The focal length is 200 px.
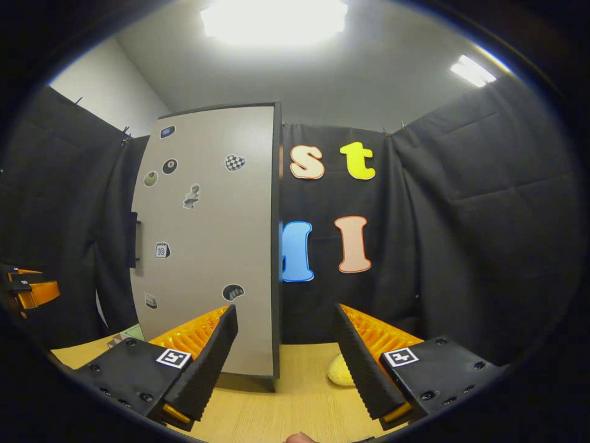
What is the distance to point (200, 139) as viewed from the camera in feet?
1.20

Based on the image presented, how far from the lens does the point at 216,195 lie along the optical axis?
1.148ft

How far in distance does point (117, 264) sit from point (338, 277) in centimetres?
83.0

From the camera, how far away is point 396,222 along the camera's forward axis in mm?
802

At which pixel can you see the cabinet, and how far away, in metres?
[209,239], 0.340 metres

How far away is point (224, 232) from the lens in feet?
1.12

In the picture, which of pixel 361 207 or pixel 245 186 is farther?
pixel 361 207

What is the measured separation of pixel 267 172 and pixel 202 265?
235 millimetres

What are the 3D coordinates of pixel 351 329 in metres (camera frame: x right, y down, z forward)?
(0.036, 0.074, 0.100)

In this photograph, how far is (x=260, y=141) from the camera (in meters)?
0.36

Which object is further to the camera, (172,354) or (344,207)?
(344,207)

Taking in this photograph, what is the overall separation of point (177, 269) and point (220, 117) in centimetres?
39.1

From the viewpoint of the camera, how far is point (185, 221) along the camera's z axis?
34.3 centimetres

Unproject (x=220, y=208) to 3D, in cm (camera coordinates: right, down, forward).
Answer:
(-13.7, -2.7, 34.7)

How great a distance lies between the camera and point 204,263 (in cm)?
33.5

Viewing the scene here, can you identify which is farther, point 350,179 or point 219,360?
point 350,179

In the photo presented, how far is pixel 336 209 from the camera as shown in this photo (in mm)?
824

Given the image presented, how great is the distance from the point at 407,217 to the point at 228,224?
0.79 metres
